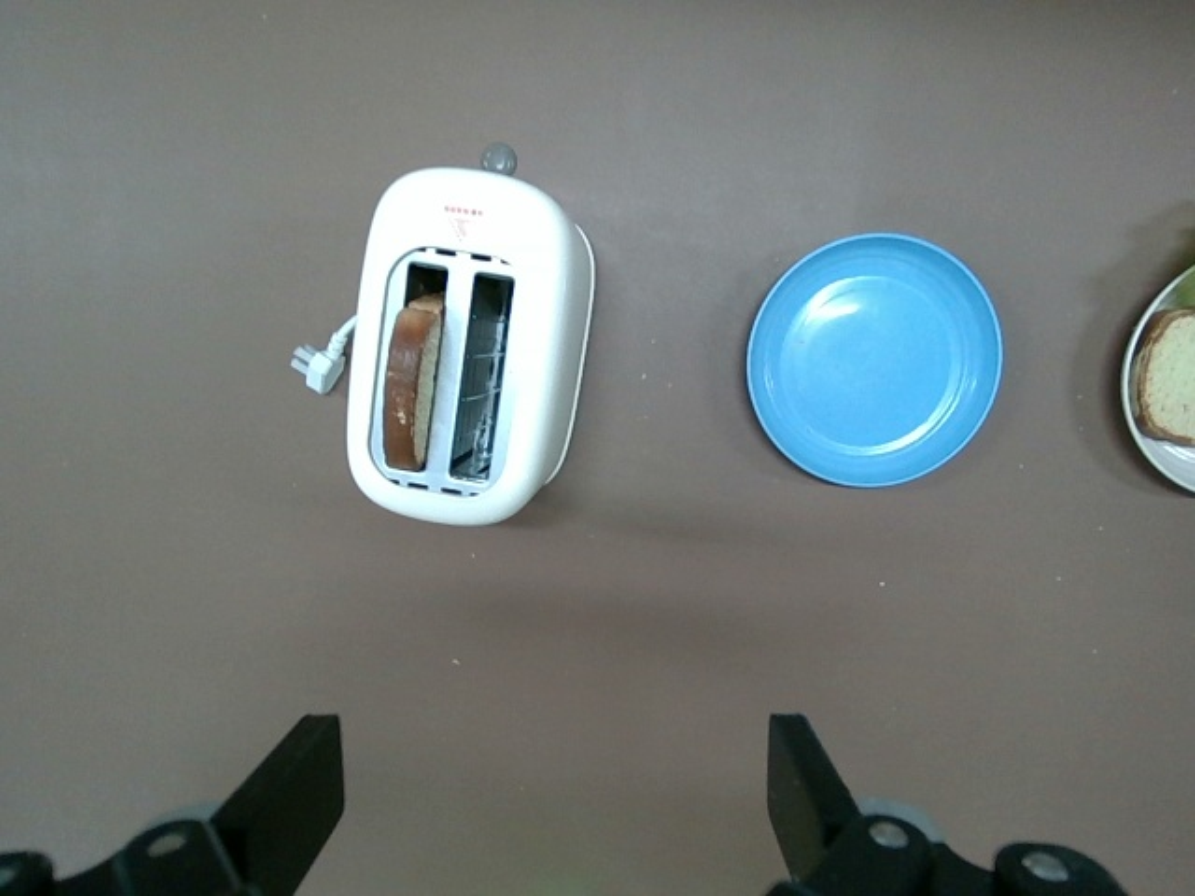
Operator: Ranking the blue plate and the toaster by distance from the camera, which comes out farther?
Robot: blue plate
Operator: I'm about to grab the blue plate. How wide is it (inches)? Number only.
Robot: 7.8
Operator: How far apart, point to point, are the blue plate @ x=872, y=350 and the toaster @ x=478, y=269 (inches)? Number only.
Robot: 12.8
